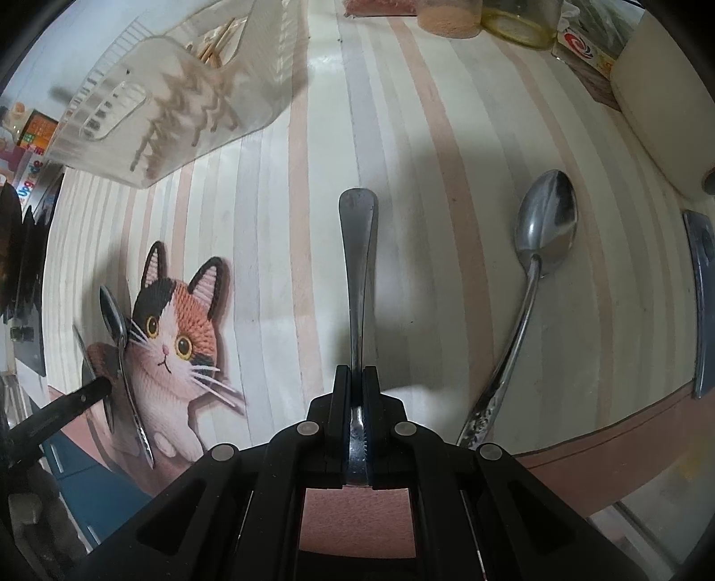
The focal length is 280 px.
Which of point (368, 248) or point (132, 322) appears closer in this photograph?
point (368, 248)

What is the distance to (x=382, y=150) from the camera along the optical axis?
5.27 inches

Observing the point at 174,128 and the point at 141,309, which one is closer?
the point at 174,128

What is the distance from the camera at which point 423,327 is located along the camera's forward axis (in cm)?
12.6

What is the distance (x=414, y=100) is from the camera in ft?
0.432

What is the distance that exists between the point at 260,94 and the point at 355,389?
0.173 metres

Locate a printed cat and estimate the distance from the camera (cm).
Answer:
(178,330), 15.3 cm

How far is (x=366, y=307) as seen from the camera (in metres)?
0.131

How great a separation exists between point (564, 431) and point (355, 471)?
116 mm

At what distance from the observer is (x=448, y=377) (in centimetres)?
12.2

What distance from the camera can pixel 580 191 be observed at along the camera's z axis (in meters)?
0.111

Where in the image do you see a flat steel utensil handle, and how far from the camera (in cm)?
(357, 250), 13.0 cm

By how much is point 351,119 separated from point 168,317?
0.567 feet

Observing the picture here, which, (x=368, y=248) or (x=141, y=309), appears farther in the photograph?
(x=141, y=309)

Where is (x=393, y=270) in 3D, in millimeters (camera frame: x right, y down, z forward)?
(18, -16, 130)

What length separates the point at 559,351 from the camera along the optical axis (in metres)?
0.111

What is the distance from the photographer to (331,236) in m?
0.137

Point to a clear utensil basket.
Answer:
(178, 90)

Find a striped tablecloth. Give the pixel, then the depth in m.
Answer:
(402, 133), 0.132 m

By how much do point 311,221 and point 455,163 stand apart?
83 mm

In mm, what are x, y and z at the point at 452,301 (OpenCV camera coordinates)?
(45, -1, 124)
